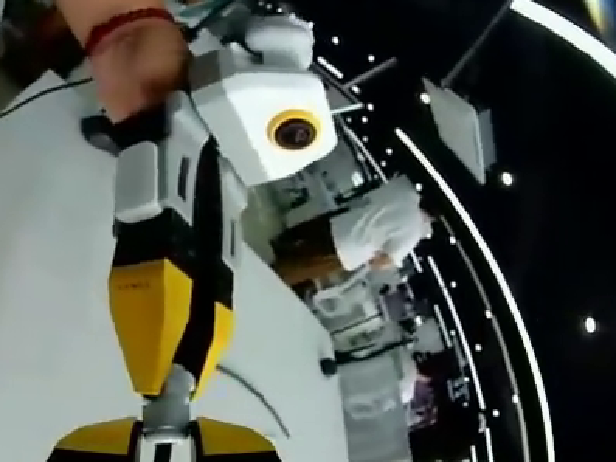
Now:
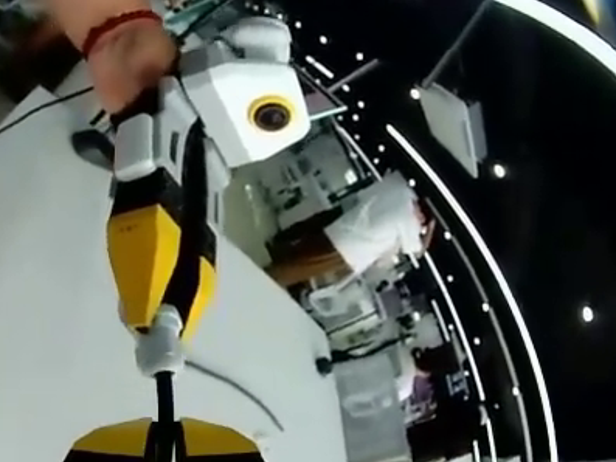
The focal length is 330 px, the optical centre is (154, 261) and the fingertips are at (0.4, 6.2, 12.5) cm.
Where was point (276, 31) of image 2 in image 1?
[300, 33]
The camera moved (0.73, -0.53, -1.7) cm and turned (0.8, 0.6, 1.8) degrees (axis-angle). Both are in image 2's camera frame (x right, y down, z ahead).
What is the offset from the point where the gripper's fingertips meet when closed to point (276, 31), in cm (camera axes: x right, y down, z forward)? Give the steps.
Same point in image 1: (300, 33)
Lens distortion: too large to triangulate
Depth: about 14.8 cm
Right of the camera: about 7.1 cm
Down from the camera: about -13.4 cm
From the fingertips = (right, down, depth) - fingertips = (7.1, -13.4, 14.8) - (0.4, 6.2, 12.5) = (6.7, -19.6, 2.3) cm
Between the fingers? no
